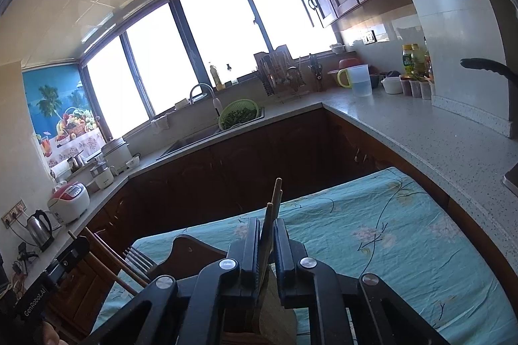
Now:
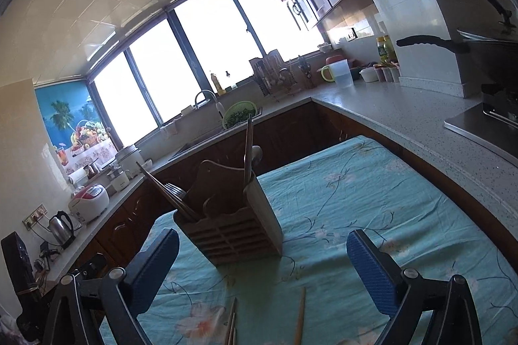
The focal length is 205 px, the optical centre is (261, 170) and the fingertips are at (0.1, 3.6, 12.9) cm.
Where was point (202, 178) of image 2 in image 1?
[181, 257]
